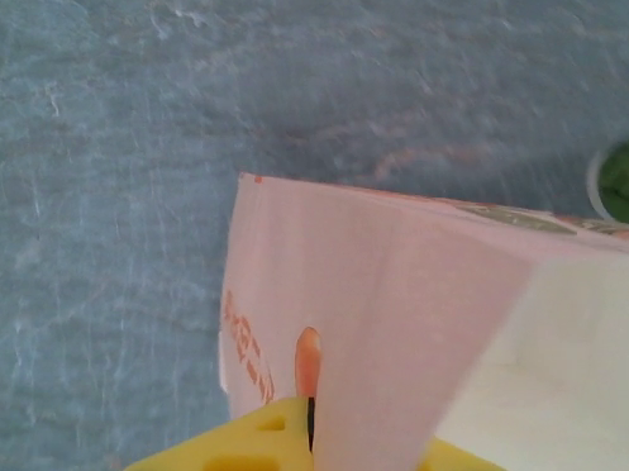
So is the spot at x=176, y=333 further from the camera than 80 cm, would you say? no
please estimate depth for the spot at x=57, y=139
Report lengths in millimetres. 323 mm
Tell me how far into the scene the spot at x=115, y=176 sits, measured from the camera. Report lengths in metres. 0.326 m
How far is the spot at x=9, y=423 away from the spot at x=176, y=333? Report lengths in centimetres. 11.6 cm
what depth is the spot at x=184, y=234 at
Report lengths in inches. 13.0 in
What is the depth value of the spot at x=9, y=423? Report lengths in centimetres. 30.7 cm
